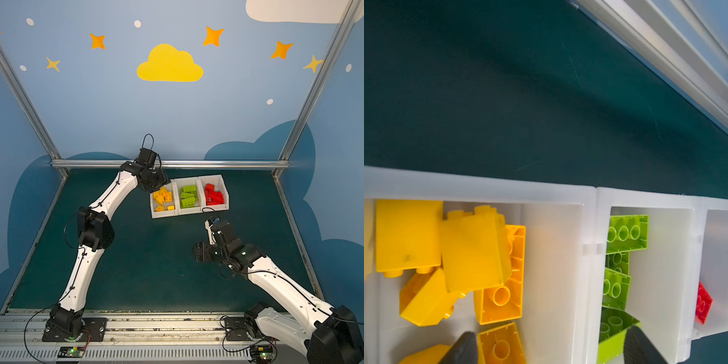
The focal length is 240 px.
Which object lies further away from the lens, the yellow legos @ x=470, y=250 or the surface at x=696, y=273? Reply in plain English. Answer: The more distant is the surface at x=696, y=273.
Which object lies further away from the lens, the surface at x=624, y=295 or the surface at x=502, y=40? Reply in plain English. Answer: The more distant is the surface at x=624, y=295.
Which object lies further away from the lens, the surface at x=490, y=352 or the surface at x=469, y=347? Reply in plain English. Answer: The more distant is the surface at x=490, y=352.
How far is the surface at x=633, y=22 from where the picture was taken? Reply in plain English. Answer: Looks like 0.179m.
